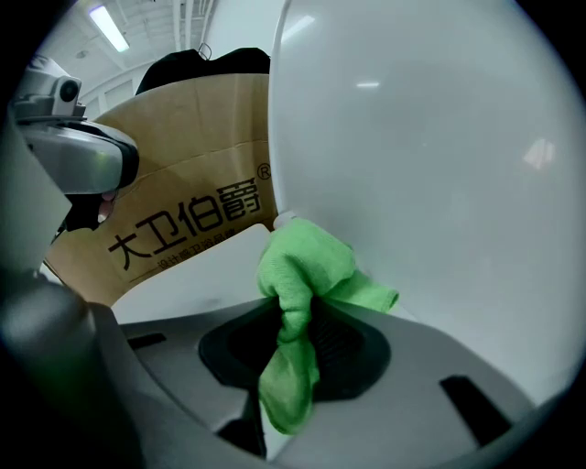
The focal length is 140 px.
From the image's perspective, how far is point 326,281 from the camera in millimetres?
97

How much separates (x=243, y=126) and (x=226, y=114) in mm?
35

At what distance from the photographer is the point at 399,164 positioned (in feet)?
0.21

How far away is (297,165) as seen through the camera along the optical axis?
14.2cm

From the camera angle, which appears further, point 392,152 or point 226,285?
point 226,285

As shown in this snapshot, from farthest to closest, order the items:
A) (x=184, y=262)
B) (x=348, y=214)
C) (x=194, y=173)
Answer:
(x=194, y=173)
(x=184, y=262)
(x=348, y=214)

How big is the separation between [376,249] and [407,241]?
0.087ft

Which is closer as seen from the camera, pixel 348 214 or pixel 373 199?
pixel 373 199

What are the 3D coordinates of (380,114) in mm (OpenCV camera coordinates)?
(50, -70, 60)

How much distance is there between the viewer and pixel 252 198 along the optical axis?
0.941 feet

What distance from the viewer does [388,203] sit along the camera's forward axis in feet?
0.26

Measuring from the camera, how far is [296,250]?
9.9 cm

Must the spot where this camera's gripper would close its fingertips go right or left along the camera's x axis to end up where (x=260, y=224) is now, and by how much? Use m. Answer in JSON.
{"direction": "left", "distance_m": 0.047}

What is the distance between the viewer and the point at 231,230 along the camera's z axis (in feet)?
0.97

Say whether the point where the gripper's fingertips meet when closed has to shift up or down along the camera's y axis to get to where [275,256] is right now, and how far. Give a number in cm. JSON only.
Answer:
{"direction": "up", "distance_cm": 3.5}

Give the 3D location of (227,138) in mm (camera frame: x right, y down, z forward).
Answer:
(-118, -161, 200)

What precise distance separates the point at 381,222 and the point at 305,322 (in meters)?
0.09

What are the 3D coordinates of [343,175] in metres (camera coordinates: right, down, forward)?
(0.038, -0.044, 0.101)

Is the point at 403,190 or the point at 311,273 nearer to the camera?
the point at 403,190

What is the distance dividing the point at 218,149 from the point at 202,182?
2.55 inches

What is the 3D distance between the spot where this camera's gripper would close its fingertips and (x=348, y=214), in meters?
0.09

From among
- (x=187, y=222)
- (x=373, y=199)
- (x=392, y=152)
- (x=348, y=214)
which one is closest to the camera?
(x=392, y=152)

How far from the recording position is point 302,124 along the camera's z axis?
11.2cm

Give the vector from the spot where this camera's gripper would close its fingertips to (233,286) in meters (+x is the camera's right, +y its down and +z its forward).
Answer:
(-0.063, 0.009, 0.035)

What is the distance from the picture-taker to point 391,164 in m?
0.07

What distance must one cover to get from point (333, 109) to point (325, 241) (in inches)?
4.01

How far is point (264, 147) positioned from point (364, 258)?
0.26 metres
